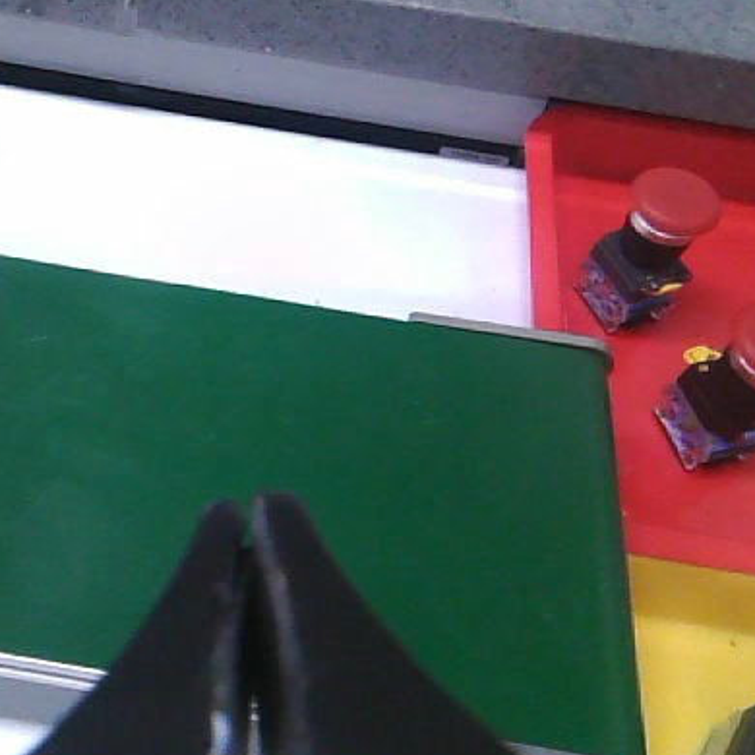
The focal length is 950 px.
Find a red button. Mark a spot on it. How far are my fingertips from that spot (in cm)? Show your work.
Where the fingertips would meet: pixel (266, 574), depth ≈ 11.7 cm
Red button: pixel (676, 200), depth ≈ 40.3 cm
Forward = object depth − fingertip depth = 40.3 − 11.7 = 28.6 cm
Right of the fingertips ≈ 17.9 cm
Down from the fingertips ≈ -7.9 cm
Distance = √(forward² + right² + down²) = √(28.6² + 17.9² + (-7.9)²) = 34.7 cm
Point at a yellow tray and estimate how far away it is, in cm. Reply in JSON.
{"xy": [726, 639], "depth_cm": 36.7}
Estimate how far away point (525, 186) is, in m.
0.515
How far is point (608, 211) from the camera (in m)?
0.505
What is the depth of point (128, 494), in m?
0.316
